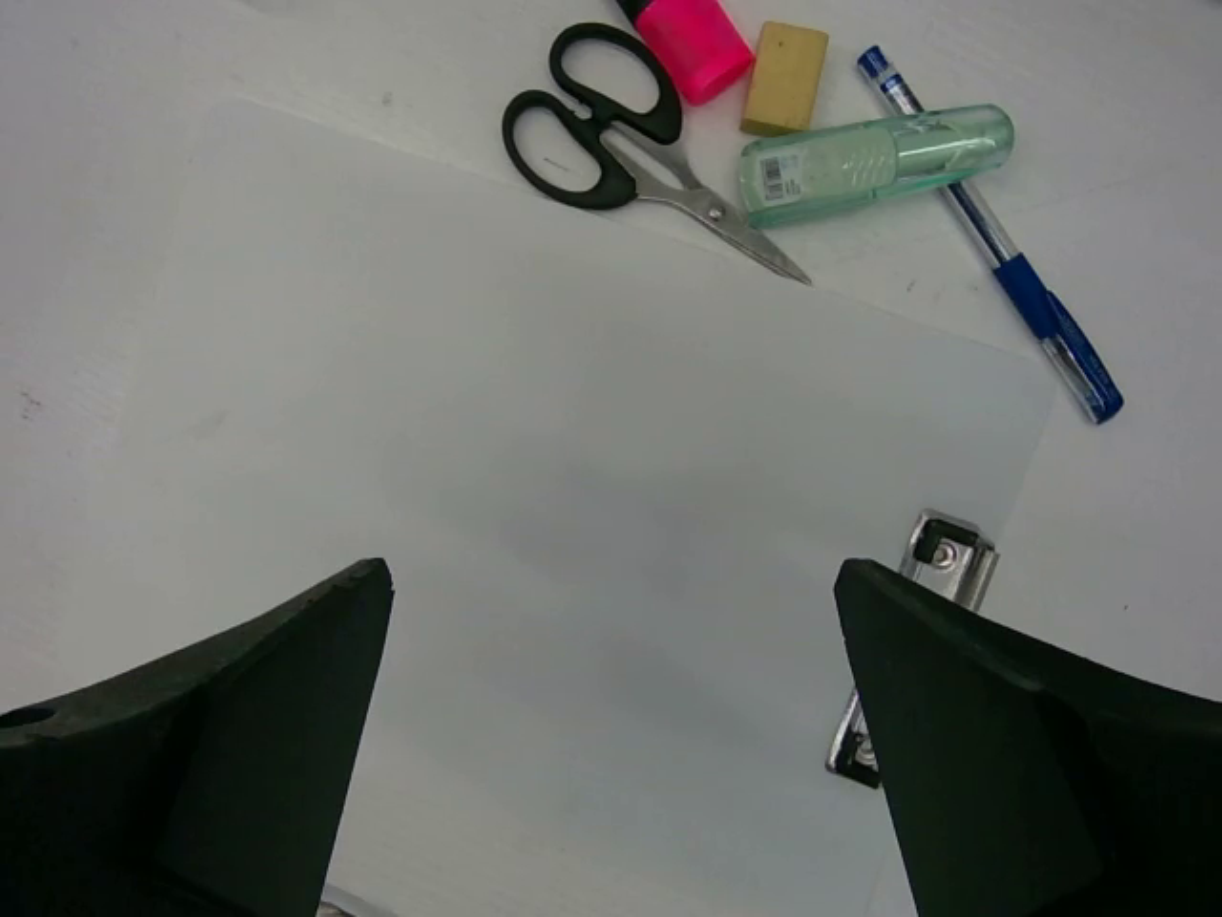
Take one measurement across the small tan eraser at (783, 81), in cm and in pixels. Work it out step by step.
Physical size ≈ 2.2 cm
Edge pixels: (751, 74), (816, 88)
Apparent size = √((816 - 751)² + (88 - 74)²) = 66 px
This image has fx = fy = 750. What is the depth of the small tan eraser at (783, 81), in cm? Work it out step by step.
Depth = focal length · physical size / apparent size = 750 · 2.2 / 66 = 25.0 cm
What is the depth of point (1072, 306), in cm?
25.4
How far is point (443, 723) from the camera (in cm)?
27.0
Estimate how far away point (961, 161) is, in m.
0.235
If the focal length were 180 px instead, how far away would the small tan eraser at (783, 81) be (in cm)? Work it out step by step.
Depth = focal length · physical size / apparent size = 180 · 2.2 / 66 = 6.0 cm
